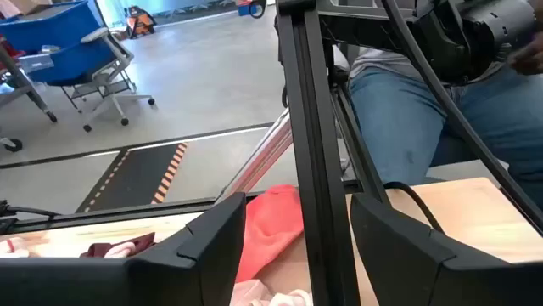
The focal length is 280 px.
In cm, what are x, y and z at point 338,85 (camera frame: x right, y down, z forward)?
(10.0, -10.8, 42.3)

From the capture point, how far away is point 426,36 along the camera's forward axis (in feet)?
0.75

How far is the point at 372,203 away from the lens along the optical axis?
0.09 metres

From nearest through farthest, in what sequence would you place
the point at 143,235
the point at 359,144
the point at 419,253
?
the point at 419,253 → the point at 143,235 → the point at 359,144

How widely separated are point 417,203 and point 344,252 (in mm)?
159

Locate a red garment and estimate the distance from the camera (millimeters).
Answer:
(276,222), 262 millimeters

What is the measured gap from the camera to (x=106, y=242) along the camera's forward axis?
0.912ft

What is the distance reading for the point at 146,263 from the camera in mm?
37

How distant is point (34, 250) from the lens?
0.943ft

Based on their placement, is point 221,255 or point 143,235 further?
point 143,235

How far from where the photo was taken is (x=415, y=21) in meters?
0.23

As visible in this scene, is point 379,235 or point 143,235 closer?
point 379,235

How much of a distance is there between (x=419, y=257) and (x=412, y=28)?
23.7 centimetres

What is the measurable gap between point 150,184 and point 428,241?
1797 mm

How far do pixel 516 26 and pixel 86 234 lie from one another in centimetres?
44.2

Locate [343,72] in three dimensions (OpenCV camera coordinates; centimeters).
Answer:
(10.9, -13.0, 43.3)

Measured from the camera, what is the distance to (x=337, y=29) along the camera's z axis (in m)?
0.35

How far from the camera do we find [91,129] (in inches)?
92.95

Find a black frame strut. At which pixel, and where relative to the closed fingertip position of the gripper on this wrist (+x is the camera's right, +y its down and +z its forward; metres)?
(310, 127), offset (0.007, -0.032, 0.018)
